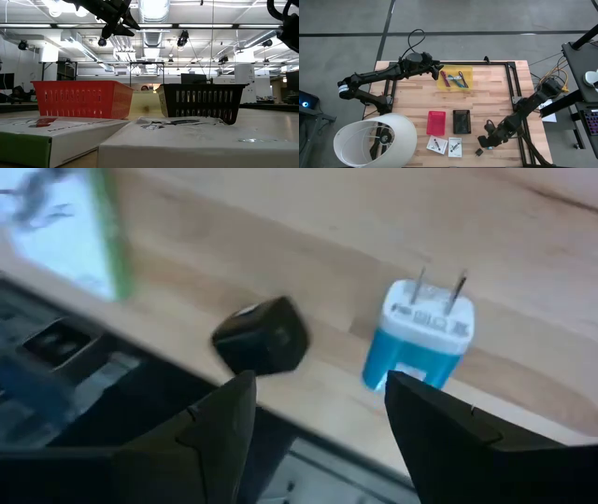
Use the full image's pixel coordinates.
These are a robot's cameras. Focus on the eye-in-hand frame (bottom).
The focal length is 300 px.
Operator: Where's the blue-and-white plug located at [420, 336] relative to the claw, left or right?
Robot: right
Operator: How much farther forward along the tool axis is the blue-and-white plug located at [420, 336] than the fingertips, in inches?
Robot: ~0.4 in
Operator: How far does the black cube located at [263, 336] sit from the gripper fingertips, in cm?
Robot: ~4.8 cm
